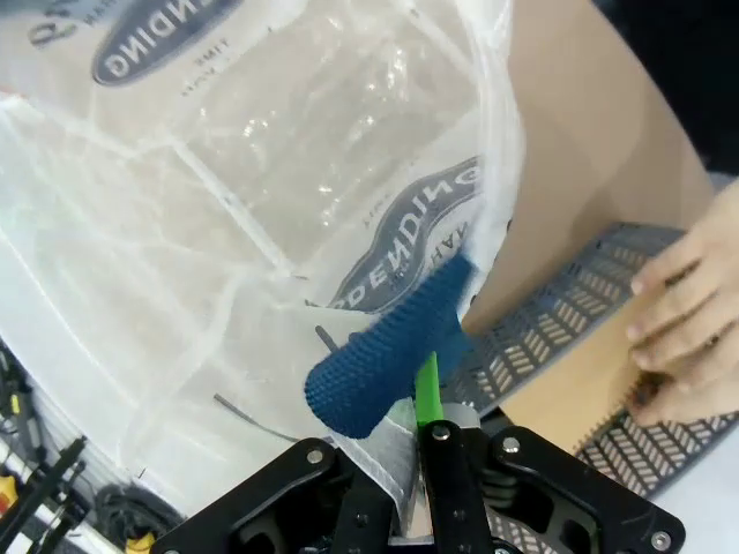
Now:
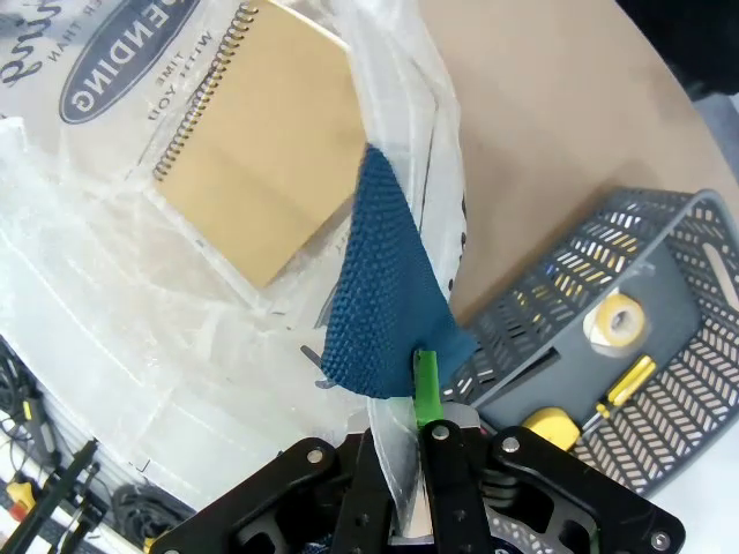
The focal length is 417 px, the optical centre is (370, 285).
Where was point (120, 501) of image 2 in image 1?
[104, 501]
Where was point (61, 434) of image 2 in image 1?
[48, 430]
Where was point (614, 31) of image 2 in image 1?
[623, 72]
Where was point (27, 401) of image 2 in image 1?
[15, 394]
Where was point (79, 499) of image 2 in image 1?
[62, 496]
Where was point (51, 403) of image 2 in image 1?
[40, 398]
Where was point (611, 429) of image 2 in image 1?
[597, 451]
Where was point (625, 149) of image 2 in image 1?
[625, 185]
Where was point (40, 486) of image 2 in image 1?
[24, 481]
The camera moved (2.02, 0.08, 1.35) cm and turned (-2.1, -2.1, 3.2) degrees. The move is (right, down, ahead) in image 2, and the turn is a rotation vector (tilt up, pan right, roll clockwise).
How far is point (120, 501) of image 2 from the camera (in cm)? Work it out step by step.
Same point in image 1: (104, 501)
Lens distortion: too large to triangulate
Depth by eye: about 66.6 cm
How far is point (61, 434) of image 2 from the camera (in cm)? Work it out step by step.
Same point in image 1: (48, 430)
Lens distortion: too large to triangulate
Depth by eye: about 65.5 cm
